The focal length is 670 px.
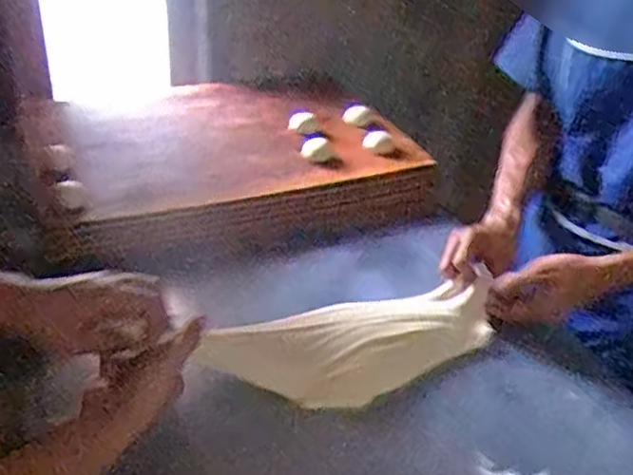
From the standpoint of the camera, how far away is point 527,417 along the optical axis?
2.415 ft

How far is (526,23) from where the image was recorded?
1075 mm

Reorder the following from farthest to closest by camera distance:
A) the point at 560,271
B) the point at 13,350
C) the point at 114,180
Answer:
1. the point at 114,180
2. the point at 560,271
3. the point at 13,350

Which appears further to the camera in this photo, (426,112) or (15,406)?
(426,112)

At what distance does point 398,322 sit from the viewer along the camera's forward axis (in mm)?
828

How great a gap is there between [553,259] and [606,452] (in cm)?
23.4

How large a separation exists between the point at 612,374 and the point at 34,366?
720 millimetres

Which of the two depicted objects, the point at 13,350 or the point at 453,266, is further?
the point at 453,266

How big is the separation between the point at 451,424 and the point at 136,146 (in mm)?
687

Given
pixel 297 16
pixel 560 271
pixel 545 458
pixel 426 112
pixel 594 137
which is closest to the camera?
pixel 545 458

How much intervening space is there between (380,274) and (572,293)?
343 mm

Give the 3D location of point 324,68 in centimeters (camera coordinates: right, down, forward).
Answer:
(1.7, -36.3, 143.6)

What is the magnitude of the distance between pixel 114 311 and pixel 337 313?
0.908ft

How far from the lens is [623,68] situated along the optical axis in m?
0.851

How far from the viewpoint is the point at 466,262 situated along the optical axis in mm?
888

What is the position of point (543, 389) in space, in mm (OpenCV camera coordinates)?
(265, 177, 780)

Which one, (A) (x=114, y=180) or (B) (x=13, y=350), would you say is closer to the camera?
(B) (x=13, y=350)

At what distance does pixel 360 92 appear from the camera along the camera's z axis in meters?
1.484

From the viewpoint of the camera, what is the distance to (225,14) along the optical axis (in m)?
1.278

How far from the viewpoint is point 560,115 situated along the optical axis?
967 millimetres

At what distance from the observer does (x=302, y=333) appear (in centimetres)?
75.8

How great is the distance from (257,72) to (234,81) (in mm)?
54

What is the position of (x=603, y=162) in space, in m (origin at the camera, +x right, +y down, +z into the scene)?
(0.400, -0.104, 0.930)
